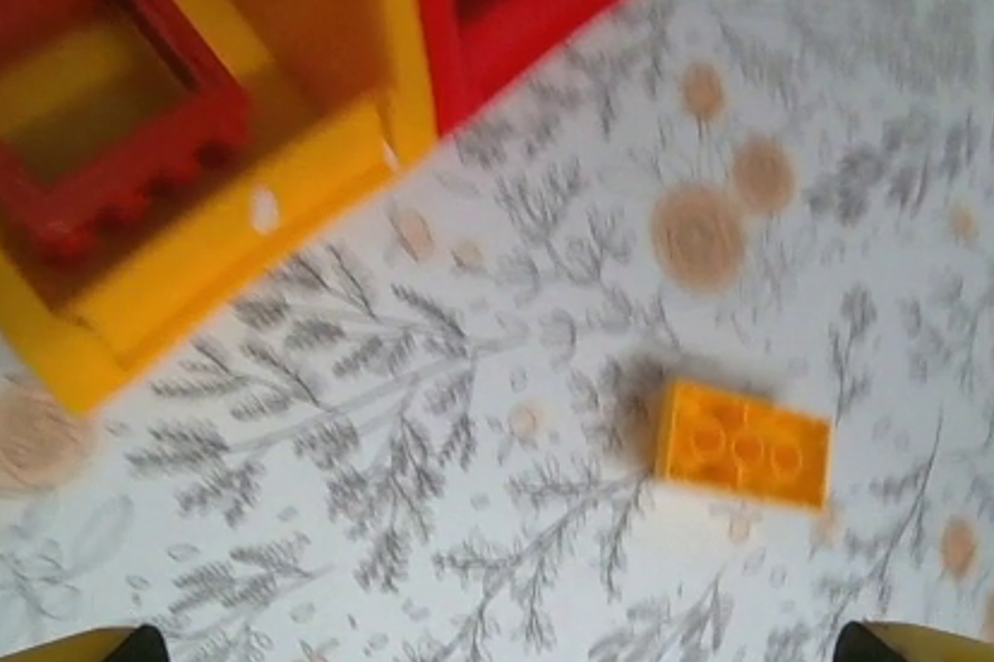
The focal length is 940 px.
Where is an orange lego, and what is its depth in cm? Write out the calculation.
Pixel: (733, 444)
Edges: (736, 492), (756, 401)
Apparent size = sqrt((756 - 736)**2 + (492 - 401)**2) = 93 px
Real size ~ 3.0 cm
Depth = focal length * real size / apparent size = 940 * 3.0 / 93 = 30.3 cm
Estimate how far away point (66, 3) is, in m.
0.23
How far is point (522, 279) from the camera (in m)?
0.30
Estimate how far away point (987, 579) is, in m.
0.37
